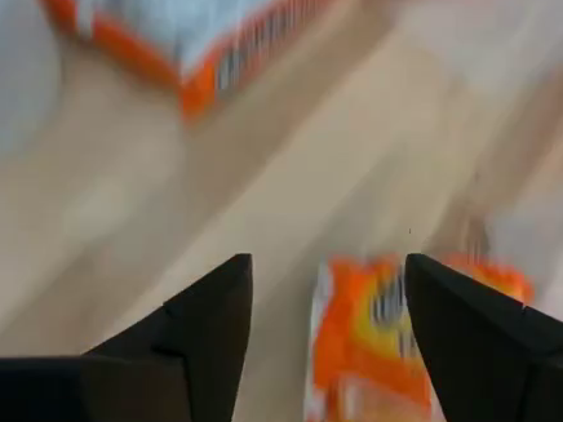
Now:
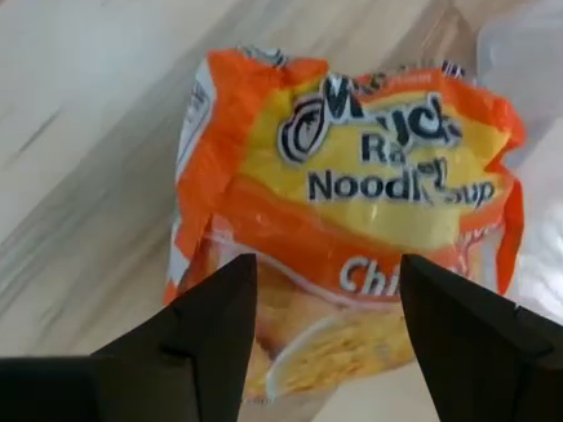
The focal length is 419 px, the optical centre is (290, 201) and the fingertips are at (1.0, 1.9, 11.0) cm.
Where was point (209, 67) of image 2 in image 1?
[330, 273]
